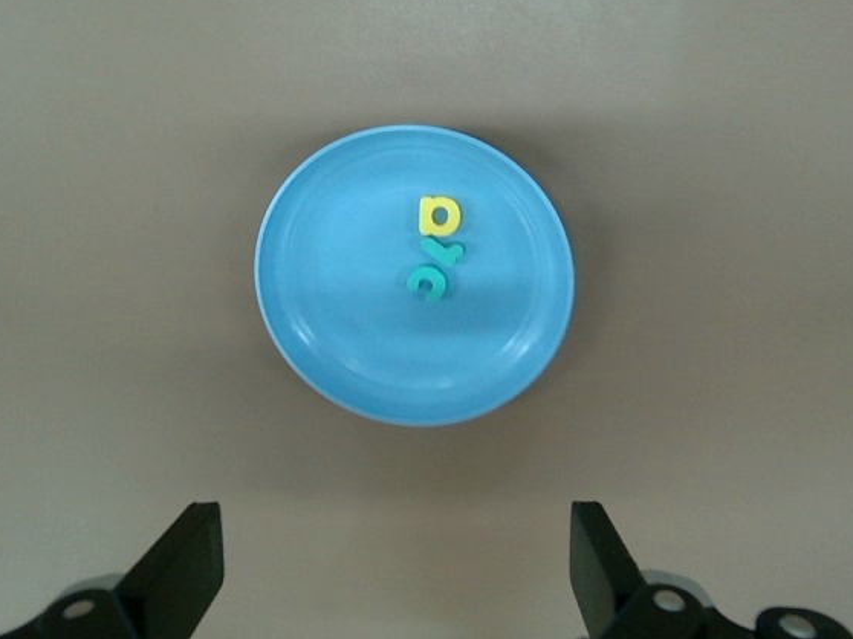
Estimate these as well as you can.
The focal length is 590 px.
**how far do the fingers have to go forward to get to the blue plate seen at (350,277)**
8.9 inches.

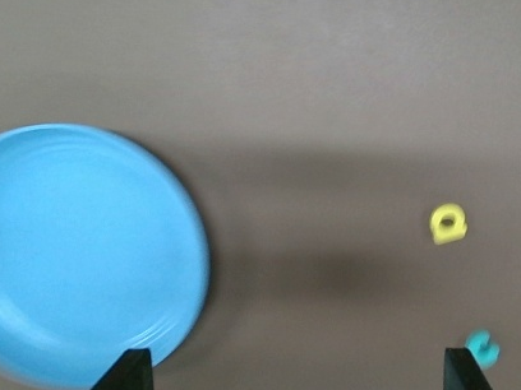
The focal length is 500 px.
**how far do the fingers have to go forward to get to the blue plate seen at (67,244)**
8.1 inches.

